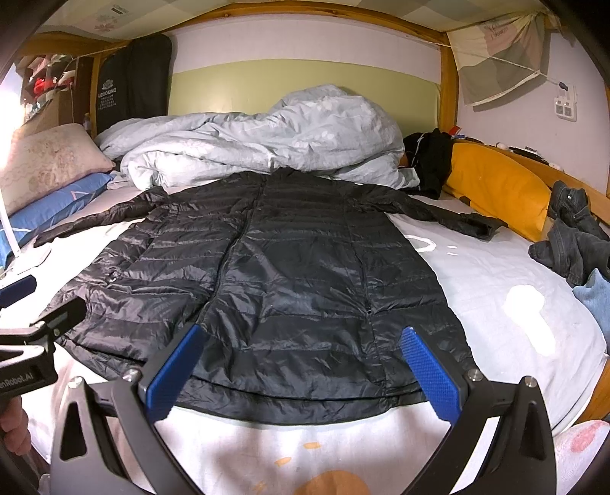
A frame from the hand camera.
Find the depth of the point at (240,227). Roughly is fine.
Answer:
16 in
Which is the more distant of the point at (161,366) and the point at (444,292)?
Answer:
The point at (444,292)
how far between the point at (464,125) and the point at (109,291)
Roughly is fine.
Answer:
59 in
Is it the point at (464,125) or the point at (109,291) that's farther from the camera?
Answer:
The point at (464,125)
How far away from the viewer does the point at (174,294) sit? Roughly is fine.
Answer:
9 in
Where along the depth axis is the point at (455,273), counting from the camera? Roughly is fine.
Answer:
12 in
